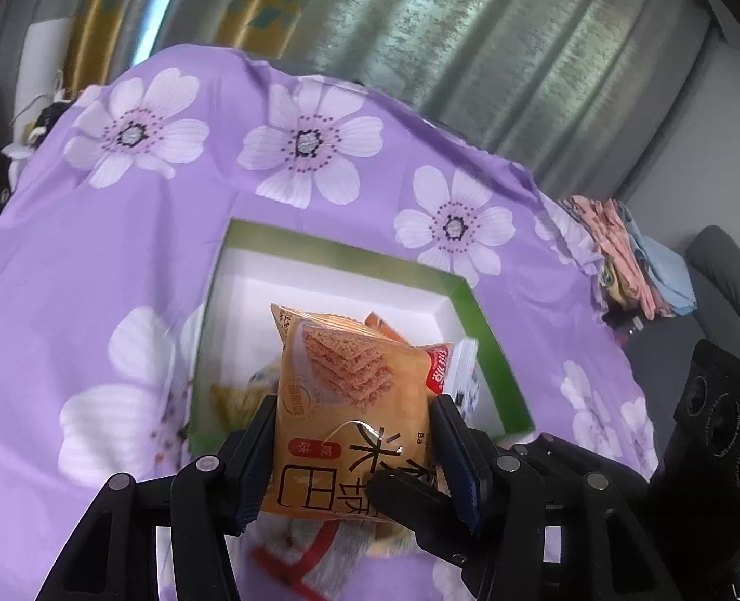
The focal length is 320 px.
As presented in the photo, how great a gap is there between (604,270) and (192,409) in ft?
2.78

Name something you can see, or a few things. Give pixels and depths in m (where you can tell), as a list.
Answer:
- grey chair (726, 270)
- purple floral cloth (77, 254)
- orange rice-cracker snack packet (352, 379): 0.108 m

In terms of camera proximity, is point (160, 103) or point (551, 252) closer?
point (160, 103)

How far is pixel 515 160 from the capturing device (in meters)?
0.99

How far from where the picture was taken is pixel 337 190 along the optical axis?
19.63 inches

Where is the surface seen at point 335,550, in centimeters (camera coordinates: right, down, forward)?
(-2.0, 15.5, 15.3)

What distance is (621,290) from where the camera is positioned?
2.077 ft

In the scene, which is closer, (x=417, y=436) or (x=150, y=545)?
(x=150, y=545)

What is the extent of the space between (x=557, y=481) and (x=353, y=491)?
0.07 metres

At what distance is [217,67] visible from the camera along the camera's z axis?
14.31 inches

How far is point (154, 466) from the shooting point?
0.15 m

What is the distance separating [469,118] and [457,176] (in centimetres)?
52.7

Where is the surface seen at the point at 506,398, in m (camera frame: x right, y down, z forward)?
(0.131, 0.092, 0.276)

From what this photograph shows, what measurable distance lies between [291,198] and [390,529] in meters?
0.47

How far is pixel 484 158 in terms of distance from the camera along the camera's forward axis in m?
0.49

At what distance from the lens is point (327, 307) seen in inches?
13.16

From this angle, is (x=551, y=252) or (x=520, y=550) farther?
(x=551, y=252)

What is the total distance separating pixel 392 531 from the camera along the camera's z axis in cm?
17.4
